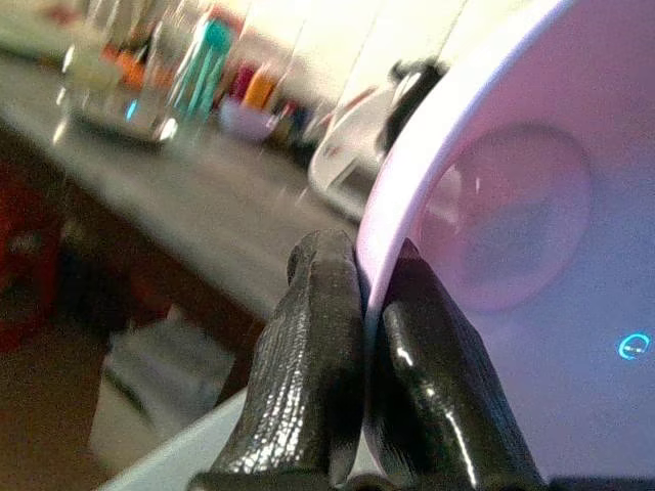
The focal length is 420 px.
**Looking at this photo, what's the depth of the spot at pixel (582, 323)?
Options: 15 centimeters | 9 centimeters**
15 centimeters

**Camera-wise, the spot at pixel (402, 474) or the spot at pixel (577, 259), which is closer?
Options: the spot at pixel (402, 474) | the spot at pixel (577, 259)**
the spot at pixel (402, 474)

**Is the distance from the camera to the spot at pixel (268, 79) greater than the distance to the spot at pixel (482, 192)?
Options: No | Yes**
Yes

**For this image, determine the depth of the spot at pixel (361, 91).
Options: 104 centimeters | 226 centimeters | 490 centimeters**
104 centimeters

**how far away is the spot at pixel (619, 350) from the camera in this shot
Options: 24 centimeters | 14 centimeters | 9 centimeters | 41 centimeters**
14 centimeters

**If you measured straight from the spot at pixel (402, 474) to the spot at pixel (577, 259) with a ruler, what would you get?
Options: 11 centimeters | 8 centimeters**
11 centimeters

